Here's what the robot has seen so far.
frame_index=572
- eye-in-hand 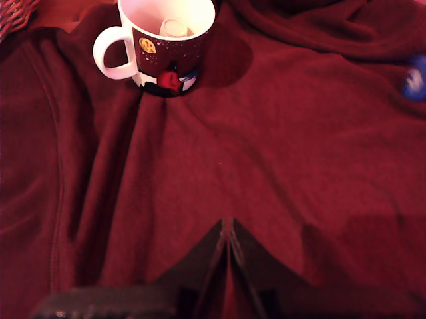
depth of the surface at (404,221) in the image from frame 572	10.7 in
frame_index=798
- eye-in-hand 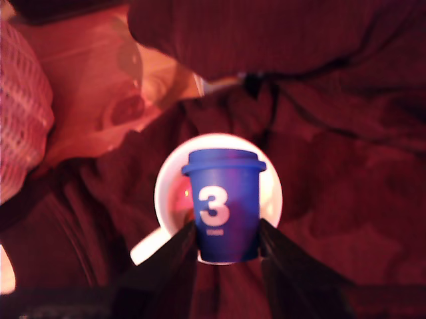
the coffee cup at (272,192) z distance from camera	7.8 in
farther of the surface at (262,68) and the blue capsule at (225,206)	The surface at (262,68)
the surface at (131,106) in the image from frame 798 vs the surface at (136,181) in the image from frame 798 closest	The surface at (136,181) in the image from frame 798
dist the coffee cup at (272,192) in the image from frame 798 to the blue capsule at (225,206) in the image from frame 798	3.7 in
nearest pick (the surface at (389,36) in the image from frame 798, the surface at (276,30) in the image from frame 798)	The surface at (276,30) in the image from frame 798
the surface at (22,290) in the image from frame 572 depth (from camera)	8.3 in
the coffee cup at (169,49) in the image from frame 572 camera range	9.8 in
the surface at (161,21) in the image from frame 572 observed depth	11.8 in
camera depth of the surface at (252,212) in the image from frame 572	10.2 in
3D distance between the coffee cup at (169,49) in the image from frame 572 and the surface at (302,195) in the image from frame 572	6.7 in
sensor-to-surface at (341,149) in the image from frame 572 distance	11.9 in
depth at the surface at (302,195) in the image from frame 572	10.7 in
